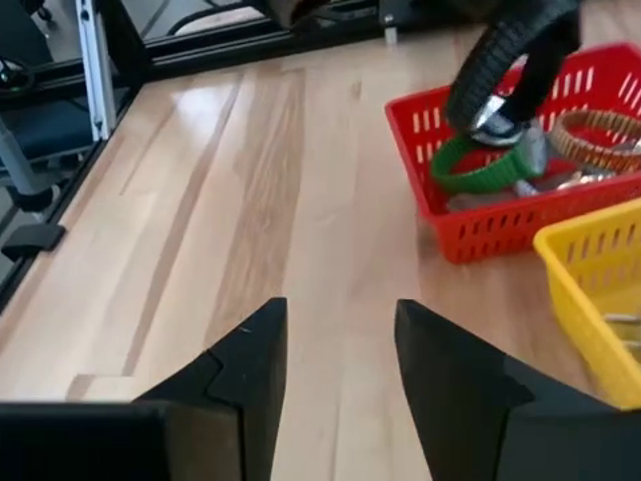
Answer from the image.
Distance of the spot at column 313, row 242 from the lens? 30.4 centimetres
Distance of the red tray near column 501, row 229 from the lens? 23.7 centimetres
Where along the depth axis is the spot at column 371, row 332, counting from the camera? 25.1 centimetres
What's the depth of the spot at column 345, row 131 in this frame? 37.7 centimetres
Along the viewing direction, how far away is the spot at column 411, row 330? 9.1 centimetres
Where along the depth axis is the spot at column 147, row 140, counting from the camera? 44.5 centimetres
